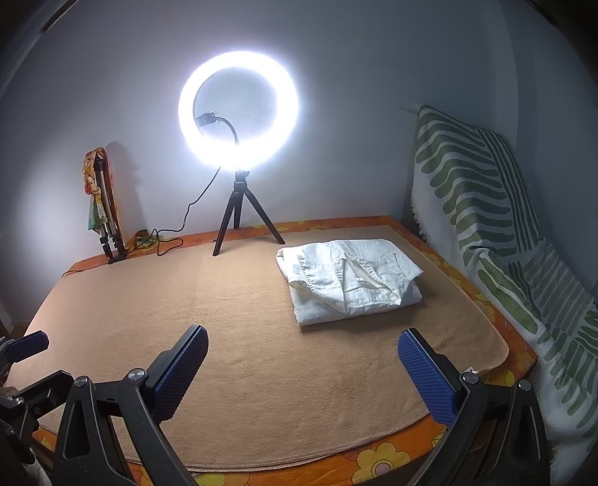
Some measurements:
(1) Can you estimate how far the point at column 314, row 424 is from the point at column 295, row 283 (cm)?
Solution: 21.0 cm
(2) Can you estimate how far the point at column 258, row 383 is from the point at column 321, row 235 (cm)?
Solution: 42.9 cm
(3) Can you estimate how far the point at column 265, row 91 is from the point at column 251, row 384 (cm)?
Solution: 58.4 cm
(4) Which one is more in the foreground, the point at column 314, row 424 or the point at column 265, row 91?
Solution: the point at column 314, row 424
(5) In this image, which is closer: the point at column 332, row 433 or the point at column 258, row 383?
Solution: the point at column 332, row 433
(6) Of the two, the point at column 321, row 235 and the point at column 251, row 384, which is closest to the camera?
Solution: the point at column 251, row 384
